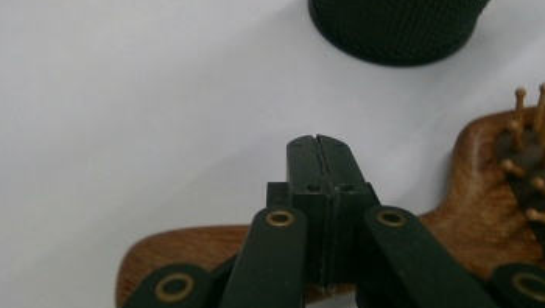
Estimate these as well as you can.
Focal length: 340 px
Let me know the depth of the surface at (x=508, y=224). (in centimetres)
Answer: 8.7
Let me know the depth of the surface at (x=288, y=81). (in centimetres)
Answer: 14.9
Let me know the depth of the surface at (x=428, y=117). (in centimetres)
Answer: 13.9
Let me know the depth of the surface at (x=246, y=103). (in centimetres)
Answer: 14.5
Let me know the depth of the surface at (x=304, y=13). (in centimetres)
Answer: 16.8
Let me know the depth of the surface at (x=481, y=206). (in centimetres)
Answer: 9.0
